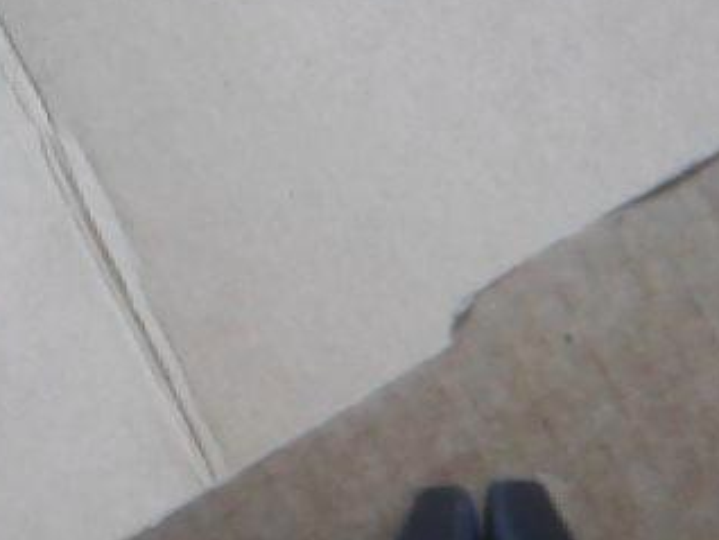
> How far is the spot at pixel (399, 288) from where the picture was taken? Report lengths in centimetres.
22.4
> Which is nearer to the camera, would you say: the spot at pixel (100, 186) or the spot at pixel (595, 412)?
spot at pixel (595, 412)
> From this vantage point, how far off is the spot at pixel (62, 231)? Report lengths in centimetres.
24.9
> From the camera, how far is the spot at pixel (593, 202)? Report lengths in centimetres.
21.9
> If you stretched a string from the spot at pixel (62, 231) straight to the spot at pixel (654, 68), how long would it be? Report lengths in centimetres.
13.0
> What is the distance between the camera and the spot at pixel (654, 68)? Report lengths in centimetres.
22.3
